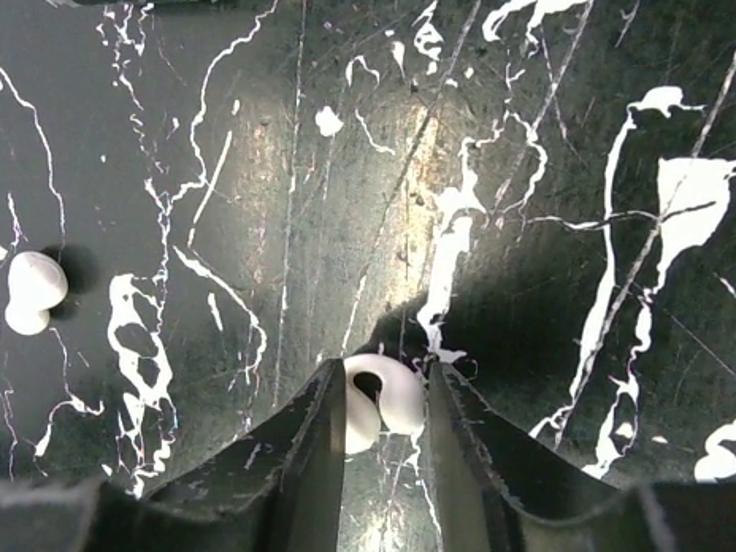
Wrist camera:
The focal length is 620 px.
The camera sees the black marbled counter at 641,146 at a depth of 11.9 centimeters.
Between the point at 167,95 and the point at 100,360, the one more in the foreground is the point at 167,95.
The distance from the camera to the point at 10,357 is 22.8 centimeters.
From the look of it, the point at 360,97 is 14.2 centimeters from the camera.
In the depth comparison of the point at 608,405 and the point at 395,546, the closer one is the point at 608,405.
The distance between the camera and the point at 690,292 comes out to 12.1 centimeters.
